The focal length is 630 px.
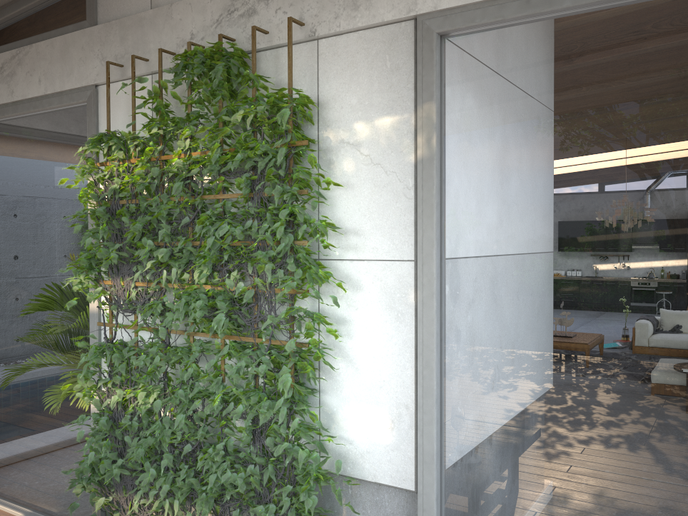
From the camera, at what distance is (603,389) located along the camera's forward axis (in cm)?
220

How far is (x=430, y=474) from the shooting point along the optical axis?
252 cm

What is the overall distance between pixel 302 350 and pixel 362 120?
1006 millimetres

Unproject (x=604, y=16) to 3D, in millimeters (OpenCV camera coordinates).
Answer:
(892, -830, 2172)

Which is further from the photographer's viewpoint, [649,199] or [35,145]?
[35,145]

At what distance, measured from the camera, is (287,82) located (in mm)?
2870

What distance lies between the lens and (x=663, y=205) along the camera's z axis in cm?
209

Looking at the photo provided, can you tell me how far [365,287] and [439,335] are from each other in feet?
1.24

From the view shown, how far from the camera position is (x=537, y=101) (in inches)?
90.5

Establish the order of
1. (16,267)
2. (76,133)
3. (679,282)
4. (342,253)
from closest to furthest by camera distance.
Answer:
(679,282) < (342,253) < (76,133) < (16,267)

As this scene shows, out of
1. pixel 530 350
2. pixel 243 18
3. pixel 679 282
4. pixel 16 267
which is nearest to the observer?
pixel 679 282

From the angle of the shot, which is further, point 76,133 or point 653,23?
point 76,133

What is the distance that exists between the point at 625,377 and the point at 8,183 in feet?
12.5

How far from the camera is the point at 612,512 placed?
2198 millimetres

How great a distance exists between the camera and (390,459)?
104 inches

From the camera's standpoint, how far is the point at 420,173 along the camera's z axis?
2507mm

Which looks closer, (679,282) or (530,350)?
(679,282)

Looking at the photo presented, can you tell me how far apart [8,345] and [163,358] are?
1.79 m

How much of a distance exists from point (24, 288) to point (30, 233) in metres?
0.36

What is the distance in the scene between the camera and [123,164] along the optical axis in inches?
127

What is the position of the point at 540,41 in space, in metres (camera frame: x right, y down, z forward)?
(0.71, -0.78, 2.29)

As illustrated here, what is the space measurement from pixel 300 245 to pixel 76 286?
144 centimetres

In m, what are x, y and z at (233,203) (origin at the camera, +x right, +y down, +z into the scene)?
(-0.52, -0.25, 2.95)
